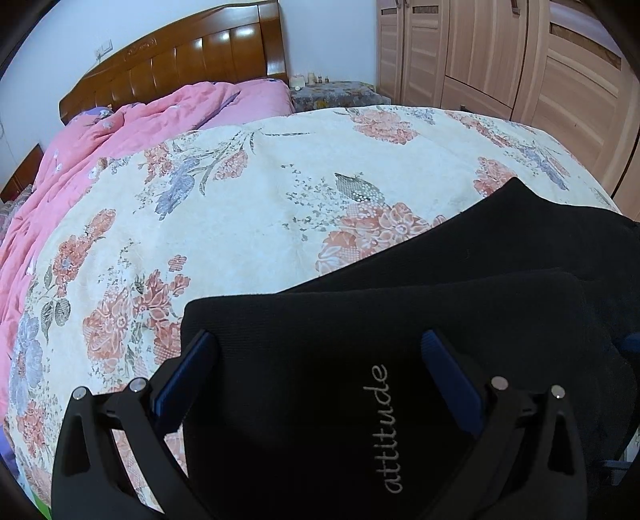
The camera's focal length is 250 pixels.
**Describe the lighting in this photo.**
The room is evenly and fairly brightly lit, though the black fabric in front shows little detail.

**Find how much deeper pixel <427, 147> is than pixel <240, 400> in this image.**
about 0.172 meters

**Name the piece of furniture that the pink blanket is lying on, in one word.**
Bed

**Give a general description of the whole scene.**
A bedroom is seen from above a bed with a floral cover, a pink blanket and a brown wooden headboard. In the foreground, dark gripper jaws with blue pads are at a black fabric item with lettering on it. Light wooden cabinets stand along the wall in the background.

